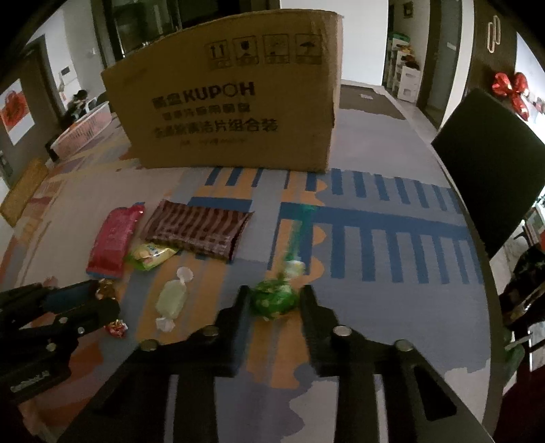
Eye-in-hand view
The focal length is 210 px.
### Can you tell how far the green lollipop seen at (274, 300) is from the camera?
10.7 cm

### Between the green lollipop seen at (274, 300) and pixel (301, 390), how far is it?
5.9 cm

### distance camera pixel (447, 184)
18.4 cm

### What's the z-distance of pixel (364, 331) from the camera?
11.4 cm

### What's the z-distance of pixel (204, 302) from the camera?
13.2 cm

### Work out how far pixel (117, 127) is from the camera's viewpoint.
39.8 cm

